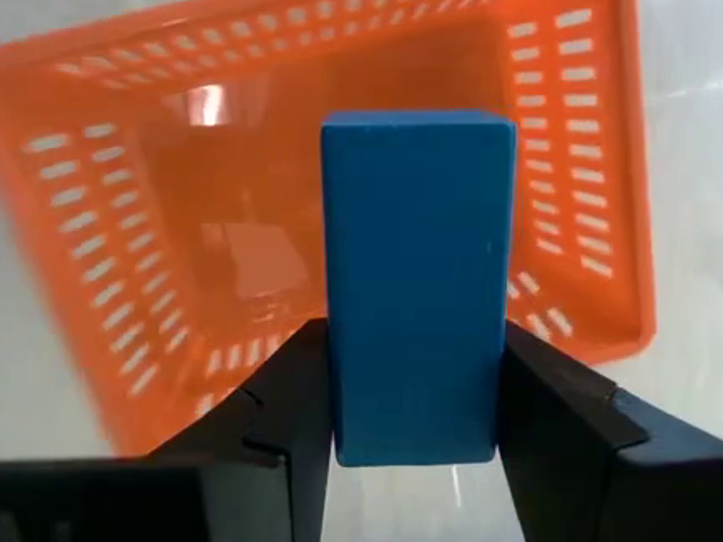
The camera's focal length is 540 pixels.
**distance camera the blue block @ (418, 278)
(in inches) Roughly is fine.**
Estimated at 3 inches.

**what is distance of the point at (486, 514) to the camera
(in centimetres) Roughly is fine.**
Approximately 24 centimetres.

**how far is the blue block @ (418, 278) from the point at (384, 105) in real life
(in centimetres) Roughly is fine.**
It's about 11 centimetres.

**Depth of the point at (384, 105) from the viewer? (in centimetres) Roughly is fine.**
Close to 18 centimetres.

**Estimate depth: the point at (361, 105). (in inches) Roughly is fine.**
Estimated at 7 inches.

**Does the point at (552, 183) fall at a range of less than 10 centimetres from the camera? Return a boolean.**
False

